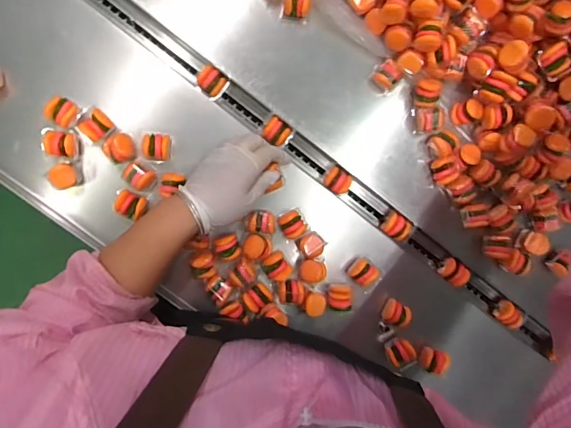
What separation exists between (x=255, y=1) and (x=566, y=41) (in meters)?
0.369

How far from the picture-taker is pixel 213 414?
270mm

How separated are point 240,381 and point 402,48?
42.3 centimetres

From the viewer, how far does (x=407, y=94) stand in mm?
547

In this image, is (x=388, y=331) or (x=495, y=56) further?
(x=388, y=331)

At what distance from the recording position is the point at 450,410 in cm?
33.0

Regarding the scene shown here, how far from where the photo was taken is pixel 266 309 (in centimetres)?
52.8

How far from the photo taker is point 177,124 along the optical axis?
86.4cm

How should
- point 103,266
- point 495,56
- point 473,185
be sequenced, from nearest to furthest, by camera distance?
point 103,266, point 495,56, point 473,185

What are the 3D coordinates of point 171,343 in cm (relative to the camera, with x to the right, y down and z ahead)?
(-8.4, 9.5, 30.5)

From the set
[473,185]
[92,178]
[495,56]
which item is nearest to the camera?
[495,56]

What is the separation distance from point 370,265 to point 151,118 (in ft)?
1.822

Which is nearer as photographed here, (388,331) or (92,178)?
(388,331)

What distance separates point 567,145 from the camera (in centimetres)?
53.7

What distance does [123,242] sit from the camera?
0.429m

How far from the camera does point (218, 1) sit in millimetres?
530

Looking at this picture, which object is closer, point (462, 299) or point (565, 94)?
point (565, 94)

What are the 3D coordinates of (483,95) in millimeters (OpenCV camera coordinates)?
(237, -142, 521)

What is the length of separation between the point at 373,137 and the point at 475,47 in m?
0.160

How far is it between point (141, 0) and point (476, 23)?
0.398m

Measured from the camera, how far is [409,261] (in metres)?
0.601

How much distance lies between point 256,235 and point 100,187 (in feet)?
1.036

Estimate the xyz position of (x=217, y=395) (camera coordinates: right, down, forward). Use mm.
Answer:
(-47, 123, 283)
